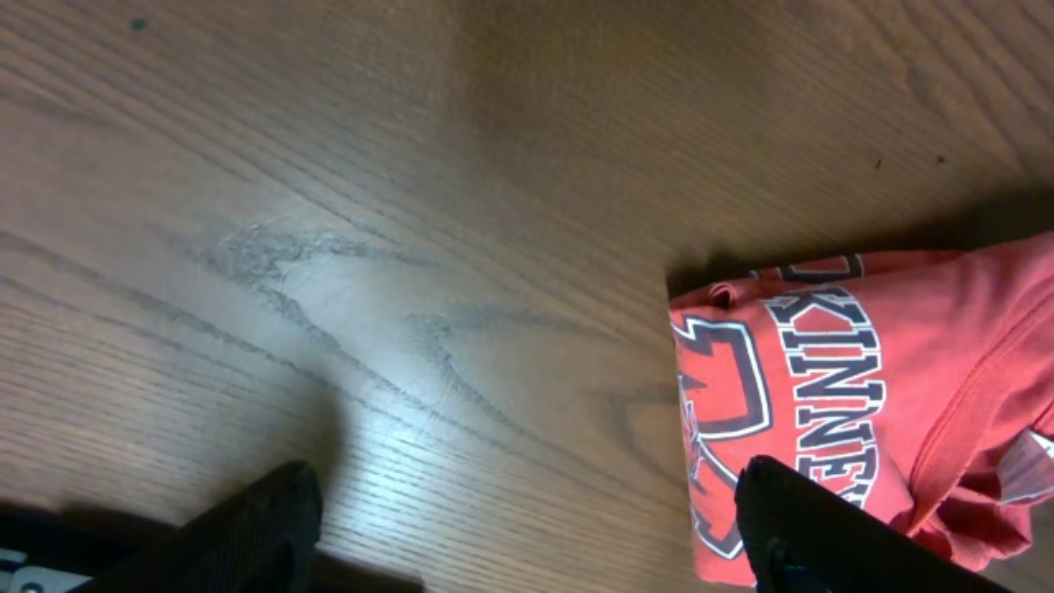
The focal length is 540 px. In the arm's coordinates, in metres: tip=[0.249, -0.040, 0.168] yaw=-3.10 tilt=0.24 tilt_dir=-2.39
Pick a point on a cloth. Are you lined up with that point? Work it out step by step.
Cloth: at (865, 361)
Spot straight below the gripper: (463, 259)
Gap right in the picture ≈ 0.177 m
Gap up in the picture ≈ -0.038 m
Picture right, in the arm's axes = (cos(yaw), sin(yaw)) = (cos(-3.10), sin(-3.10)) = (-0.999, -0.042)
Picture up, in the arm's axes = (-sin(yaw), cos(yaw)) = (0.042, -0.999)
Move = gap right × picture right + gap up × picture up = 0.177 × (-0.999, -0.042) + (-0.038) × (0.042, -0.999) = (-0.178, 0.031) m
Goal = tip + move = (0.249, -0.040) + (-0.178, 0.031) = (0.071, -0.009) m
Distance to move = √((-0.178)² + 0.031²) = 0.181 m
Lined up (within 0.02 m)? 0.181 ≥ 0.02, so no
